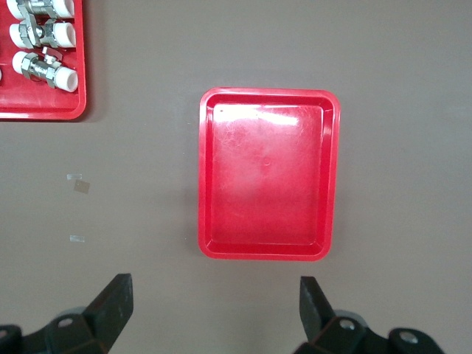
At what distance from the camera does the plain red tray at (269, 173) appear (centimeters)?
57.5 cm, roughly.

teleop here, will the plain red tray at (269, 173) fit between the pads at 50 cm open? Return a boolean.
True

